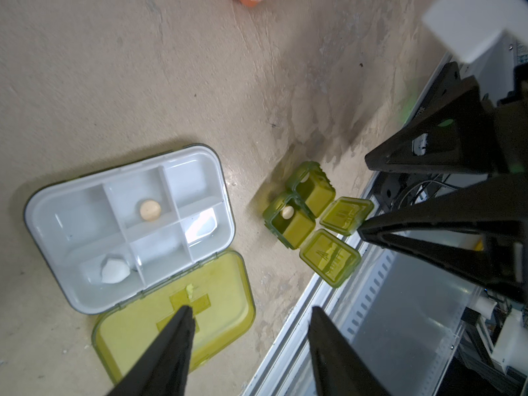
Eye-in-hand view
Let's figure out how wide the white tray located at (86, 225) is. 68 mm
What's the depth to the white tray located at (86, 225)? 113 mm
